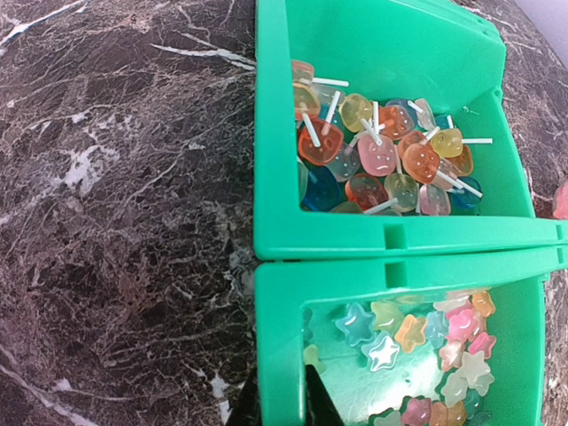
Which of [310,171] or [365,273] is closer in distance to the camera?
[365,273]

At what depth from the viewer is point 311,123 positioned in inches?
5.73

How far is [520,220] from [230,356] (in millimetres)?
134

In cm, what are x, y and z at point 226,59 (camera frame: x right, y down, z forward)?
(-3.6, -9.8, 17.8)

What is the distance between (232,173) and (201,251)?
0.043 meters

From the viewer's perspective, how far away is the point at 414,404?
5.37 inches

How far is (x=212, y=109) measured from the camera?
0.166 meters

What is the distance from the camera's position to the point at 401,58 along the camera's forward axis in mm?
147

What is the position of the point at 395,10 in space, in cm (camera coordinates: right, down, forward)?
(5.3, -9.4, 11.7)

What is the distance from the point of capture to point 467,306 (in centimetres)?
15.3

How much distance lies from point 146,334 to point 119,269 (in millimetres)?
33

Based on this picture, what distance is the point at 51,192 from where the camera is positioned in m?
0.132

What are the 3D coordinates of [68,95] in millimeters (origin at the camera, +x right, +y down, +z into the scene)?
(-132, -73, 149)

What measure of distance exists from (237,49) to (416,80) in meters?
0.116

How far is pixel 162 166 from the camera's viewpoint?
0.150 metres

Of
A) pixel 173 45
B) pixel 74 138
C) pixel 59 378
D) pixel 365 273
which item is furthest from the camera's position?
pixel 173 45

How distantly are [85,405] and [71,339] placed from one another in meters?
0.034

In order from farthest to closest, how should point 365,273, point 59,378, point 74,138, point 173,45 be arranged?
point 173,45 > point 74,138 > point 59,378 > point 365,273

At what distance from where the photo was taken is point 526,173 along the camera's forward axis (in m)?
0.220

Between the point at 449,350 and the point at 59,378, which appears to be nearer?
the point at 59,378

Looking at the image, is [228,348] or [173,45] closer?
[228,348]

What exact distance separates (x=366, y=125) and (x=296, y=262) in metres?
0.112

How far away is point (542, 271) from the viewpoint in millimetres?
88
